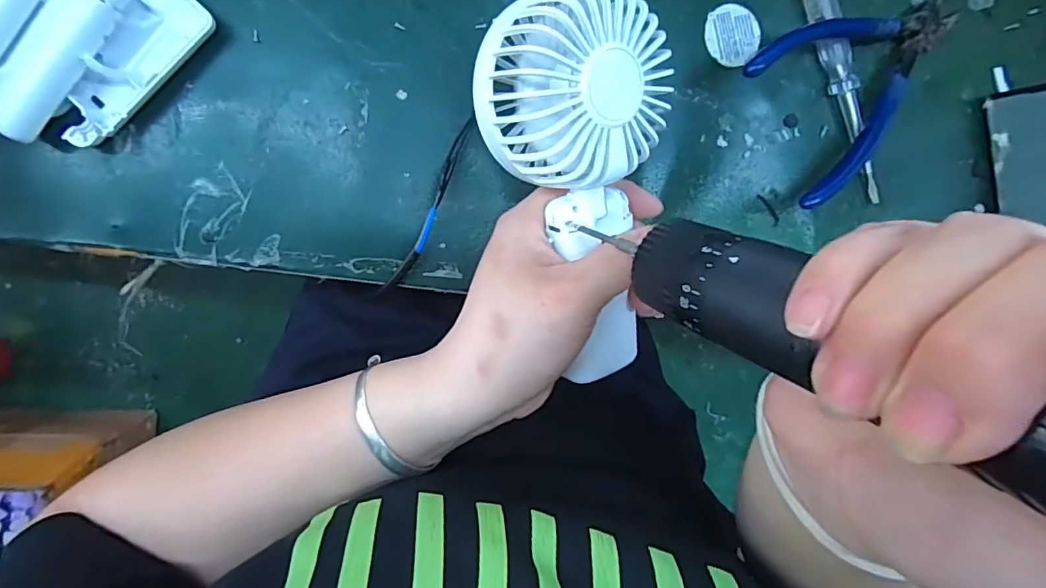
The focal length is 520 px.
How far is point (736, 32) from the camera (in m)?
0.292
